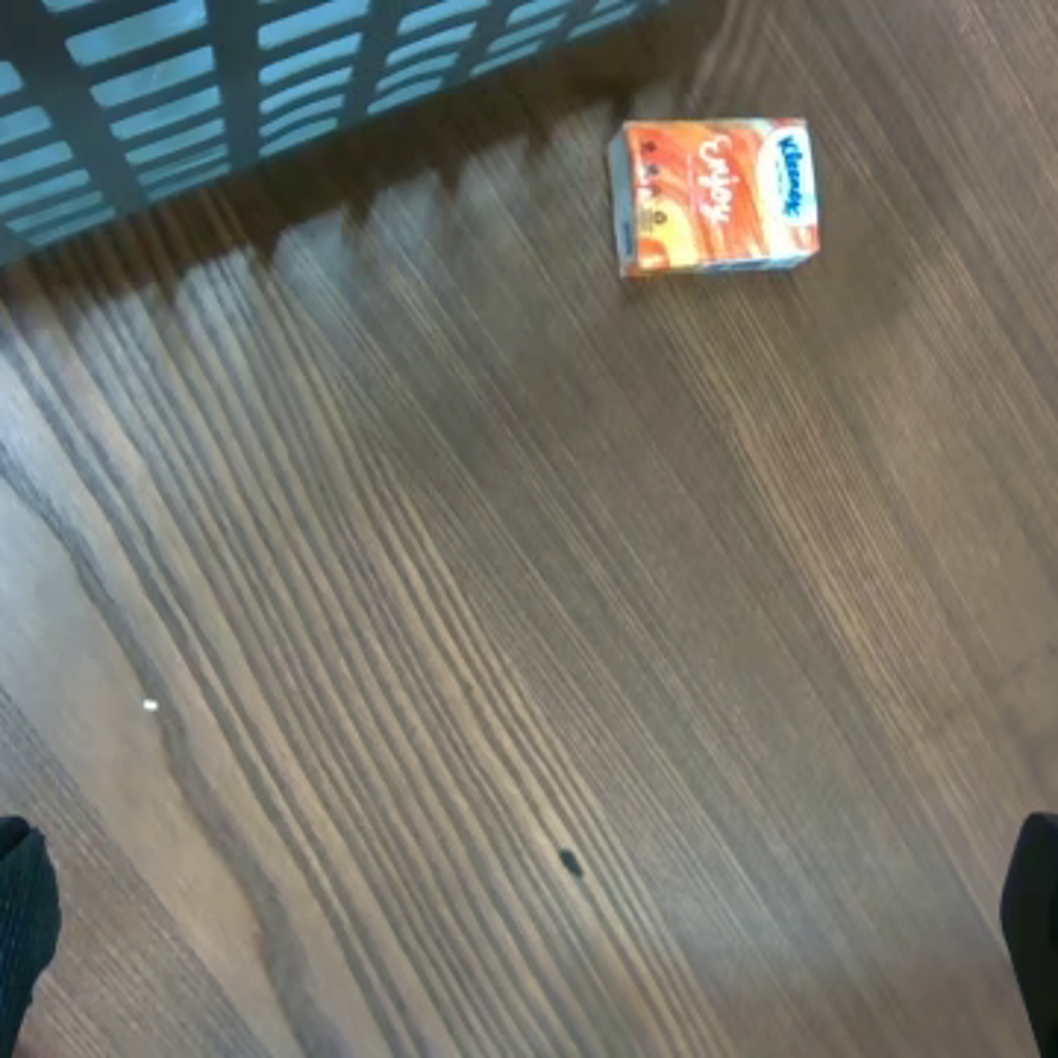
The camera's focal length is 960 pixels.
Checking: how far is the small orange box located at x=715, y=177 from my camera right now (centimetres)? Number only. 34.6
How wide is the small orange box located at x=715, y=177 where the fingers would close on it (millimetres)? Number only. 52
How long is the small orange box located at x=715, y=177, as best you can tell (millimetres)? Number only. 77
